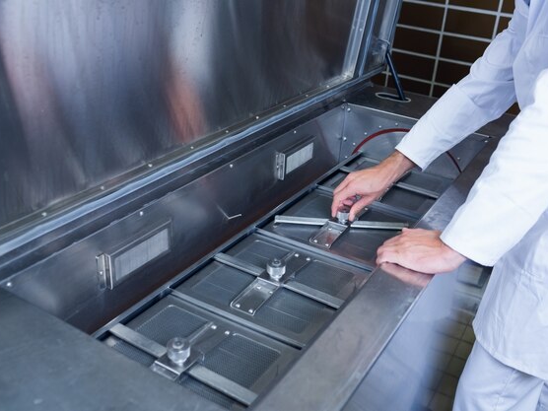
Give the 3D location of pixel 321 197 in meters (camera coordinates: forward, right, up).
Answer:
(1.50, 0.13, 0.02)

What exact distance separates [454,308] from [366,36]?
972 mm

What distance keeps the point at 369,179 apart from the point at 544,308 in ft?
1.46

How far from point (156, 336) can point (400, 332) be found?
0.43 m

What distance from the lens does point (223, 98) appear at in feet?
4.21

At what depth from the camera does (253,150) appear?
54.0 inches

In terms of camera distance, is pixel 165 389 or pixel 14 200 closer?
pixel 165 389

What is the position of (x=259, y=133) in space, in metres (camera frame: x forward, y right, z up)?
(1.42, -0.04, 0.18)

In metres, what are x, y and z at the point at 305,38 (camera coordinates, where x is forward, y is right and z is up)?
(1.54, 0.09, 0.46)

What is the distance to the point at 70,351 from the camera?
0.69m

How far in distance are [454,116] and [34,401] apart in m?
1.05

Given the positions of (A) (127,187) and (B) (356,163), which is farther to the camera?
(B) (356,163)

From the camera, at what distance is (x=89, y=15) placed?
2.89 feet

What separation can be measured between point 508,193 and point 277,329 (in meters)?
0.47

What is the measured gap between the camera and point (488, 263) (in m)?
0.92

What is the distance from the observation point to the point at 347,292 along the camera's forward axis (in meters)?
1.14

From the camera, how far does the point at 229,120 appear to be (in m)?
1.33

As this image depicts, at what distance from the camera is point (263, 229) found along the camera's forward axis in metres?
1.34

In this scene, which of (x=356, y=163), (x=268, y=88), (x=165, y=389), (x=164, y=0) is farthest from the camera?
(x=356, y=163)

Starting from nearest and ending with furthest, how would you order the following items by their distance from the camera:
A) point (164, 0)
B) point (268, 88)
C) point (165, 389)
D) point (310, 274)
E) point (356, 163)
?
point (165, 389), point (164, 0), point (310, 274), point (268, 88), point (356, 163)

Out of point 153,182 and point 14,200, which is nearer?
point 14,200

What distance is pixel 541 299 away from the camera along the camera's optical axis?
3.36 ft

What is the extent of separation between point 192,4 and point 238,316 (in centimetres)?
61
